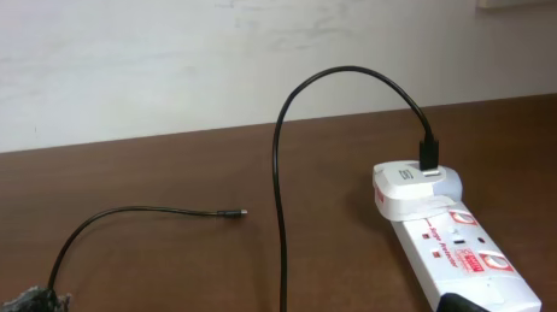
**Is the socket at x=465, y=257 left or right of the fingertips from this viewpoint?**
right

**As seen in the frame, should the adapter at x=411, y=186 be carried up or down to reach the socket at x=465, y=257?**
down

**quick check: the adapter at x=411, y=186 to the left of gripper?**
no

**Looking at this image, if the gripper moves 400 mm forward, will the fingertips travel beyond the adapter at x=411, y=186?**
yes

